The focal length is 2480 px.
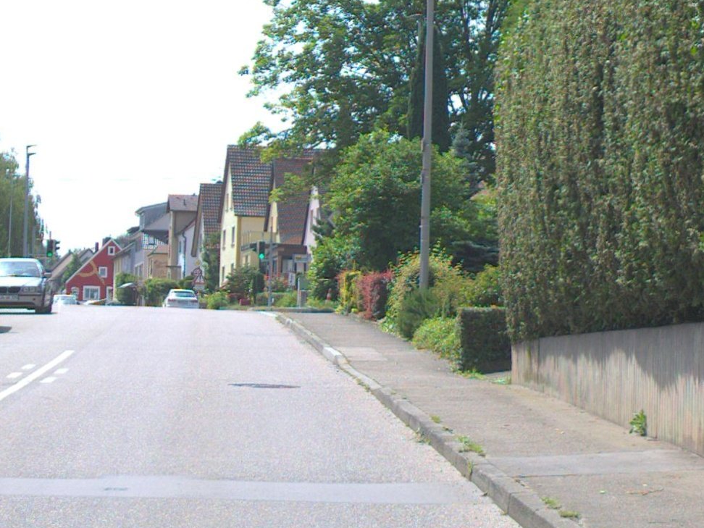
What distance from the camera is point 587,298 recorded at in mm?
22089

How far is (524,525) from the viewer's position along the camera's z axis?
13.9m

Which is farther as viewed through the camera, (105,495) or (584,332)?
(584,332)

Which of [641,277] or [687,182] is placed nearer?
[687,182]

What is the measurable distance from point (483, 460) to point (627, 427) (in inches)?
95.5

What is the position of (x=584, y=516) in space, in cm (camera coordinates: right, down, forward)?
(122, 132, 1303)

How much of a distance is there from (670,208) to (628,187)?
1768mm

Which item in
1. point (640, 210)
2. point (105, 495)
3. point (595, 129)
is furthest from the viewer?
point (595, 129)

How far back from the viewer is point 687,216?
16297 millimetres

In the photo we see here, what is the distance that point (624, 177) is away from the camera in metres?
18.6

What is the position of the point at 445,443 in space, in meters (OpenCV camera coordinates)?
(0.73, 1.39, 19.37)

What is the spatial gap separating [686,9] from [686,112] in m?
0.66

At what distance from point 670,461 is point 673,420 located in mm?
2021

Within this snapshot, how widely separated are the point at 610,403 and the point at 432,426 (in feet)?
5.06

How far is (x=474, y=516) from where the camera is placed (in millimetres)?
14420

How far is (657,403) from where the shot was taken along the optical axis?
18.9 m

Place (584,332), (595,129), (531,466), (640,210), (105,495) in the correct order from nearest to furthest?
(105,495)
(531,466)
(640,210)
(595,129)
(584,332)

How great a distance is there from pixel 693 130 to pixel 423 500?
2795 millimetres

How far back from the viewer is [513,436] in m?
18.7

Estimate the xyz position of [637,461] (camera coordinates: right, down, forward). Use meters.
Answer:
(1.88, 1.29, 16.40)

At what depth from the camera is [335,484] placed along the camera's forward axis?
53.4 feet

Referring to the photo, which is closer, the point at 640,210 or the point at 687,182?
the point at 687,182

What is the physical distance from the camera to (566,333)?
24.4 metres
